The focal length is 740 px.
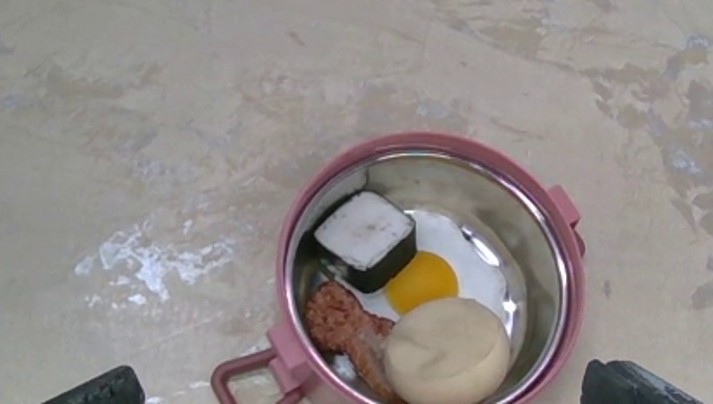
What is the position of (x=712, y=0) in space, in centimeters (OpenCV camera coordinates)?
(25.8, -14.5, 52.6)

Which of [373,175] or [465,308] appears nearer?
[465,308]

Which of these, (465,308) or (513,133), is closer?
(465,308)

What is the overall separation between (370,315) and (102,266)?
0.460 feet

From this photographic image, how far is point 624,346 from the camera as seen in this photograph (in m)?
0.401

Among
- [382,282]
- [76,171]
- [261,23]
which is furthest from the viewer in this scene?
[261,23]

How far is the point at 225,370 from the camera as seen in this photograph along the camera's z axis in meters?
0.370

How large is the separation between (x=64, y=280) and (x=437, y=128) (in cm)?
22.4

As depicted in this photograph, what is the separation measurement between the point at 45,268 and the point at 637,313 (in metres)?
0.321

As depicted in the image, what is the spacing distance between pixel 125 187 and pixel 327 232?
11.7 cm

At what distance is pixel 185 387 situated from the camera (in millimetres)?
368

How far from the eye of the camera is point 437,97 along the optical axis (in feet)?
1.511

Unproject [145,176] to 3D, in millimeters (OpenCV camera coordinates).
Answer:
(-114, -13, 416)

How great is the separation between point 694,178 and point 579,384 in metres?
0.162

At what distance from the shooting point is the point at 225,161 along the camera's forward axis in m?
0.425

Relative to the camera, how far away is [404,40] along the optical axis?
0.476 m

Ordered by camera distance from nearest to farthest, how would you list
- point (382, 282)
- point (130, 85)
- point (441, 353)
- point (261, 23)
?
point (441, 353), point (382, 282), point (130, 85), point (261, 23)

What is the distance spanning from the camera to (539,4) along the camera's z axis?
504mm

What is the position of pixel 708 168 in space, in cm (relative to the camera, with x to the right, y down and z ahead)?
(22.6, -2.2, 46.1)

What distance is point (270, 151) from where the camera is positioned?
1.414 feet

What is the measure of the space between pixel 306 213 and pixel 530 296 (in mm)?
126

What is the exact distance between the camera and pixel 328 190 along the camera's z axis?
367 mm

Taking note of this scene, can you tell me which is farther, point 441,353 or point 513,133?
point 513,133
